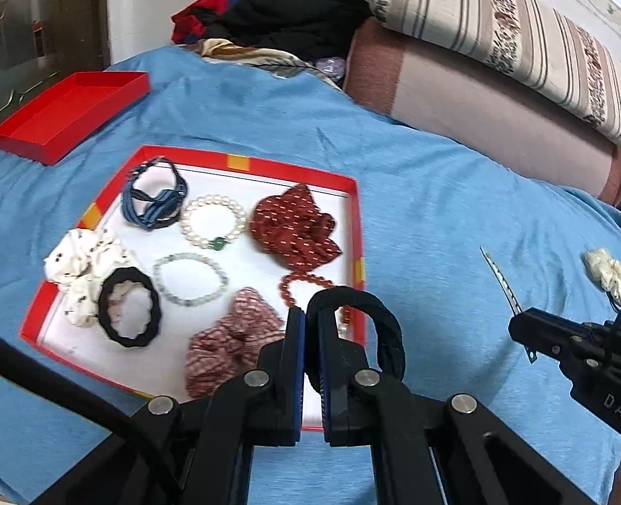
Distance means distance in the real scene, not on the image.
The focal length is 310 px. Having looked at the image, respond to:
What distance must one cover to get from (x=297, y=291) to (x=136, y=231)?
16.6cm

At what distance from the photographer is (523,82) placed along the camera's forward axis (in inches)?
17.21

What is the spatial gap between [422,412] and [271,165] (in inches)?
12.24

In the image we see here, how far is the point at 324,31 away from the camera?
56.8 cm

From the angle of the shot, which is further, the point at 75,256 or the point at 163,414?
the point at 75,256

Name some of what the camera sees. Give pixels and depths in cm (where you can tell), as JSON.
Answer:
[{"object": "pearl bracelet", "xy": [213, 221]}, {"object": "black hair tie", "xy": [382, 328]}, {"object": "red box lid", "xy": [67, 113], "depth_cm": 37.7}, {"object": "red-rimmed white tray", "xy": [355, 221], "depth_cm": 31.6}, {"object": "dark red scrunchie", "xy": [296, 227]}]

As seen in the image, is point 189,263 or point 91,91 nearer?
point 189,263

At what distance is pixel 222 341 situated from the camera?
0.196 metres

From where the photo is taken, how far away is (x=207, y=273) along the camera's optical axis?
0.840 ft

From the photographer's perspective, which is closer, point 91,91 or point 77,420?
point 77,420

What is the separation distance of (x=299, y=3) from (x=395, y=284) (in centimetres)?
67.6

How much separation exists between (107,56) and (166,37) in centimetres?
23.1

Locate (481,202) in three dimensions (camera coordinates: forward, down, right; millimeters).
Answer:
(420, -75, 262)

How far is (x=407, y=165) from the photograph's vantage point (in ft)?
1.438

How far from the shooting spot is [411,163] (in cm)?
44.3

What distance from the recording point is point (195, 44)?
1.738ft

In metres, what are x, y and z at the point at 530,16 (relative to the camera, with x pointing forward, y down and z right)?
(0.384, -0.493, 0.471)

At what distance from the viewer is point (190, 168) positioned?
0.336 meters
